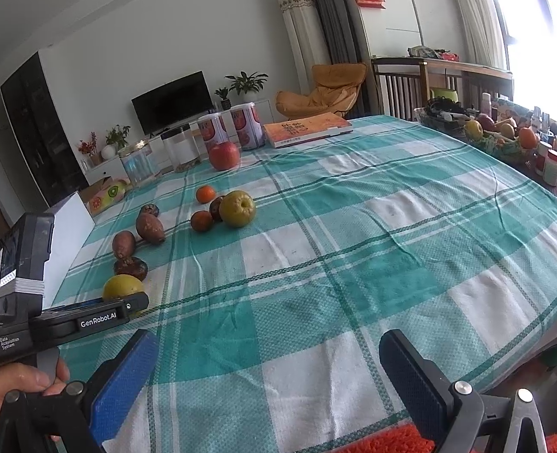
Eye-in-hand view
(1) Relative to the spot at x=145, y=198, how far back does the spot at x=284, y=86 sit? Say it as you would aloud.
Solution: Two hundred twenty-two centimetres.
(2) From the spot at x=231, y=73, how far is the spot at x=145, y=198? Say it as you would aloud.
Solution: Two hundred sixty-six centimetres.
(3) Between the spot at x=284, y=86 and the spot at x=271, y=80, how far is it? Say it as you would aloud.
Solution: Seventeen centimetres.
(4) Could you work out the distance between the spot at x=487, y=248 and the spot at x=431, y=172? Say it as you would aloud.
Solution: Twenty centimetres.
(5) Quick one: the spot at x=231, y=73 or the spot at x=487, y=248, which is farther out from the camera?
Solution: The spot at x=231, y=73.
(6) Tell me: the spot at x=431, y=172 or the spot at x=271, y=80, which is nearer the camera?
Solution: The spot at x=431, y=172.
